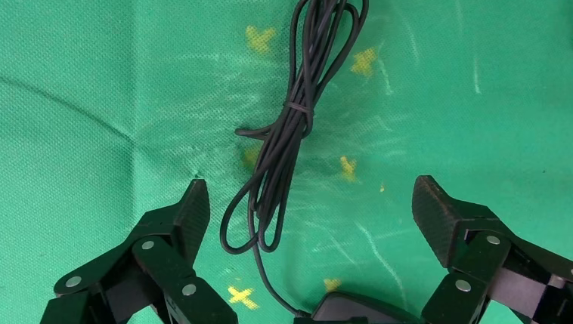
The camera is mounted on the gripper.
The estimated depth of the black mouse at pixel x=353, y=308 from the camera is 196 mm.
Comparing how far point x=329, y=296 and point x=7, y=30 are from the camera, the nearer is point x=7, y=30.
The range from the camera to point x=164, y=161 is 160 mm.
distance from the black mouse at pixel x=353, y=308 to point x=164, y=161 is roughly 139 mm
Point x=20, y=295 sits 162 mm from the camera.
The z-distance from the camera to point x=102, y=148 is 153 mm.
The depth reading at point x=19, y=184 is 149 mm.
